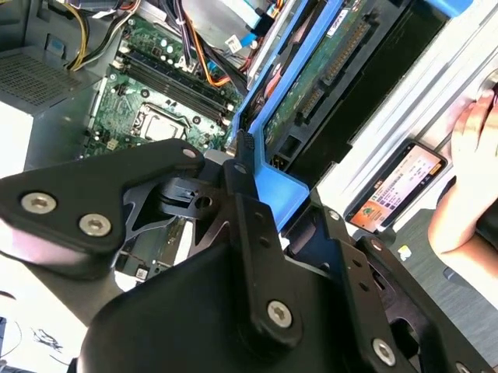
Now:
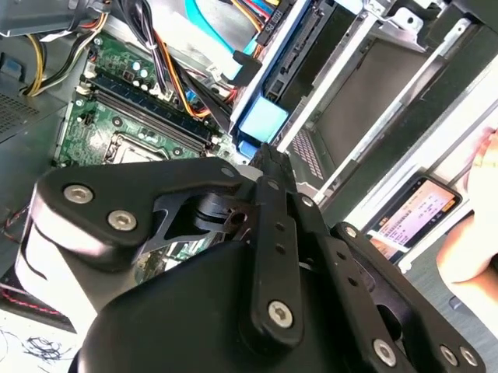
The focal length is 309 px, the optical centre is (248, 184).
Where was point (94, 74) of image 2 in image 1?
[128, 50]
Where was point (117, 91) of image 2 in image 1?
[147, 64]
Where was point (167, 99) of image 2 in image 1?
[190, 71]
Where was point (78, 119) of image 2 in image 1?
[112, 90]
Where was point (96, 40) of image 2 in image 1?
[129, 20]
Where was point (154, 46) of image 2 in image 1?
[183, 22]
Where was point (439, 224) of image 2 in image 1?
[428, 188]
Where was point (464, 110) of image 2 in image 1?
[446, 81]
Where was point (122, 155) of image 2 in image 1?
[148, 123]
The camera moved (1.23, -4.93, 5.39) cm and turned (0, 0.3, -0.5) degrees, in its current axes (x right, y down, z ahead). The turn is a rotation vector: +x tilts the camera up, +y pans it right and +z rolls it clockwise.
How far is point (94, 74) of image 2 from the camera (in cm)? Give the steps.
Match in image 1: (128, 50)
Lens distortion: small
Without the rotation = (128, 50) rotated by (0, -0.3, 0.5) degrees = (127, 49)
Parallax in x = 127 - 94 = 33 px
Pixels from centre = 127 - 248 = -121 px
Depth = (focal length * move right - pixels from centre * move ahead) / parallax = (309 * 1.23 - (-121) * 5.39) / 33 = (380.07 - (-652.19)) / 33 = 1032.26 / 33 = 31.3 cm
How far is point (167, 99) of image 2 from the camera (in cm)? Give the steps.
Match in image 1: (190, 71)
Lens distortion: small
Without the rotation = (190, 71) rotated by (0, -0.3, 0.5) degrees = (189, 70)
Parallax in y = 70 - 99 = -29 px
Pixels from centre = 70 - 184 = -114 px
Depth = (focal length * move down - pixels from centre * move ahead) / parallax = (309 * (-4.93) - (-114) * 5.39) / (-29) = (-1523.37 - (-614.46)) / (-29) = -908.91 / (-29) = 31.3 cm
